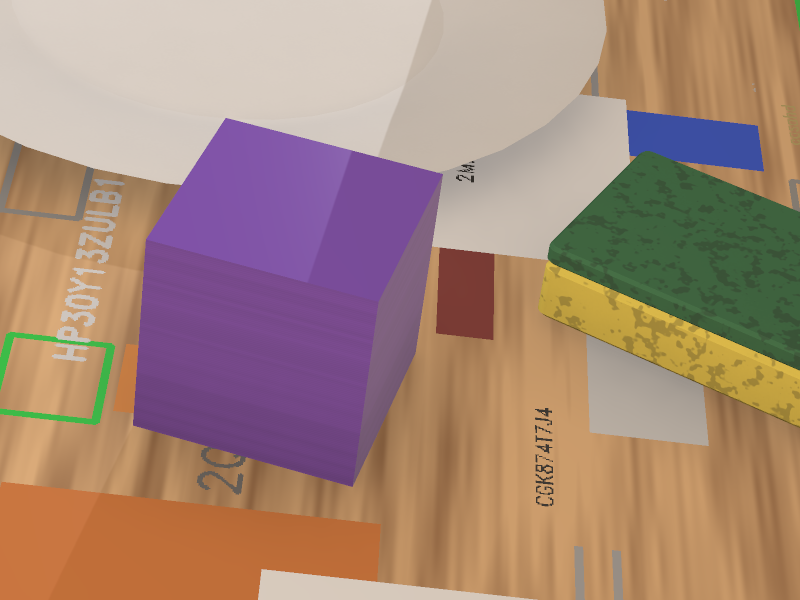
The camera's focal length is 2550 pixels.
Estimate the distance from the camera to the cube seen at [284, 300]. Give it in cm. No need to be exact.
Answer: 63 centimeters
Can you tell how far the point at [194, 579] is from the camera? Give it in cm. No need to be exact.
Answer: 63 centimeters
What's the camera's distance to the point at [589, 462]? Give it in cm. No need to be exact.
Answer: 68 centimeters
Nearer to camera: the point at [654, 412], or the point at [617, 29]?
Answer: the point at [654, 412]
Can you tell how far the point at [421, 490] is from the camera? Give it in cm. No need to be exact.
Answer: 66 centimeters
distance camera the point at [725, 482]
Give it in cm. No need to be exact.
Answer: 68 centimeters
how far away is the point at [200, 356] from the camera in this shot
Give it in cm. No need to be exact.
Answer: 65 centimeters
